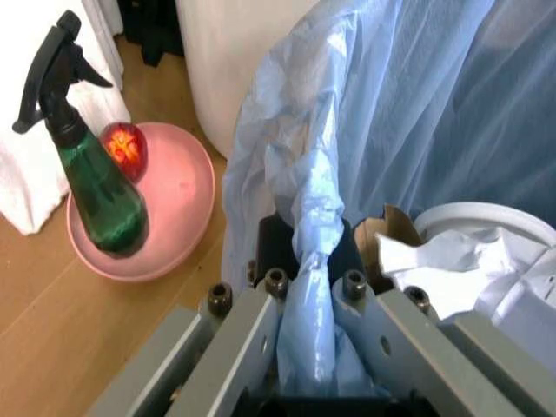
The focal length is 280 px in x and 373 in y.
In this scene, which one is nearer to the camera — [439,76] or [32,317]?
[439,76]

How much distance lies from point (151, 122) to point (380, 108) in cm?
39.8

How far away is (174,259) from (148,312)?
6.3 cm

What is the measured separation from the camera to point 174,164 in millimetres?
470

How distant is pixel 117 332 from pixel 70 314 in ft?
0.22

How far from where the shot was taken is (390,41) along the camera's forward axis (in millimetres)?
159

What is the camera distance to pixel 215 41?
350 mm

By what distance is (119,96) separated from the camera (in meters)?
0.44

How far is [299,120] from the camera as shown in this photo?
117mm

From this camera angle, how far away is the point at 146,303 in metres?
0.39

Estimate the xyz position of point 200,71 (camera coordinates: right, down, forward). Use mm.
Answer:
(-110, -151, 407)

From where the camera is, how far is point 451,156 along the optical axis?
0.22 m

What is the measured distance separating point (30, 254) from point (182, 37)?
1.046ft

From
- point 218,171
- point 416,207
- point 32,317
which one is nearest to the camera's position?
point 416,207

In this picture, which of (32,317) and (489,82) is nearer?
(489,82)

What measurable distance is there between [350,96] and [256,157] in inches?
2.80

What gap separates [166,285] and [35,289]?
0.17 m

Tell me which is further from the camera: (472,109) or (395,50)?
(472,109)

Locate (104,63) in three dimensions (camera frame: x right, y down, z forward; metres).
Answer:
(-0.243, -0.156, 0.396)

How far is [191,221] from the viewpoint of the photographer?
434 millimetres

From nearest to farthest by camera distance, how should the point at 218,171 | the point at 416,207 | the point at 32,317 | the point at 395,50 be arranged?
the point at 395,50
the point at 416,207
the point at 32,317
the point at 218,171

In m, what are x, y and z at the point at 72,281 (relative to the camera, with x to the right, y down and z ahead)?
(-0.284, 0.075, 0.389)

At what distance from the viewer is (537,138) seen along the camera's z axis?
188 mm
